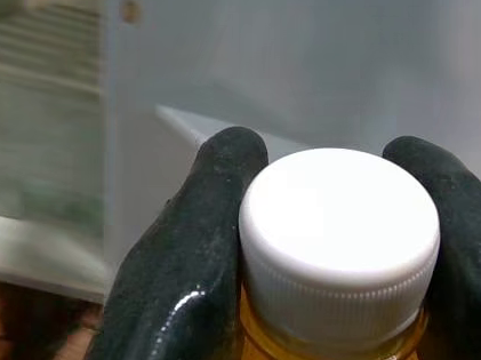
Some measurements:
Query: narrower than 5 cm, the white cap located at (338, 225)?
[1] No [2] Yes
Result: 2
